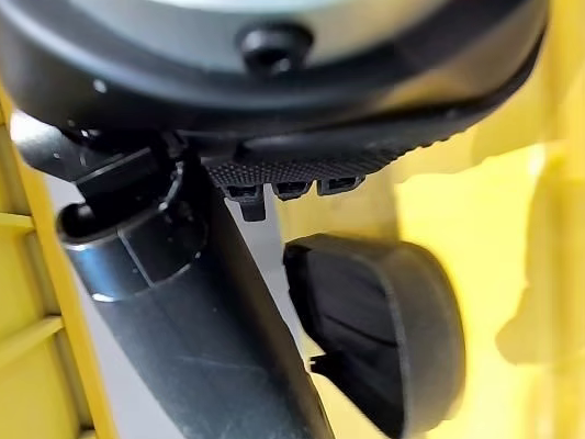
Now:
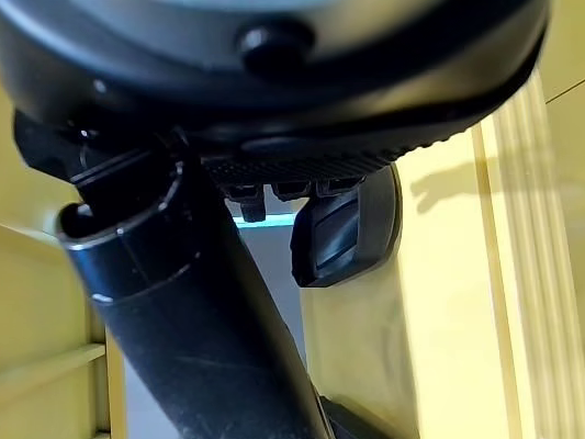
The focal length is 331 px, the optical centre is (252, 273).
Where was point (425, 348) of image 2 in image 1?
hidden
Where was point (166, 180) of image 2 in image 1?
on the gripper
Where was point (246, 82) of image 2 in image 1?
on the gripper
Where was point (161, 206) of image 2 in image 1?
on the gripper
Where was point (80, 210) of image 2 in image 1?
on the gripper
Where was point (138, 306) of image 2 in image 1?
on the gripper
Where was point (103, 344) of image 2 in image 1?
[24, 213]
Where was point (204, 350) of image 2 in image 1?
on the gripper
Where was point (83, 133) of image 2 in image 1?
on the gripper
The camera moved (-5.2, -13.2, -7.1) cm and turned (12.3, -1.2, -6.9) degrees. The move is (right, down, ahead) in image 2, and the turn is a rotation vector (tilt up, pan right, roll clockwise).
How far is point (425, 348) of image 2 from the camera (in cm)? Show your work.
Same point in image 1: hidden, so can't triangulate
Depth by eye: about 28.8 cm
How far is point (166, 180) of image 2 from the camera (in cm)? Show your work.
Same point in image 1: it moves with the camera, so can't triangulate
Depth by eye: about 5.3 cm
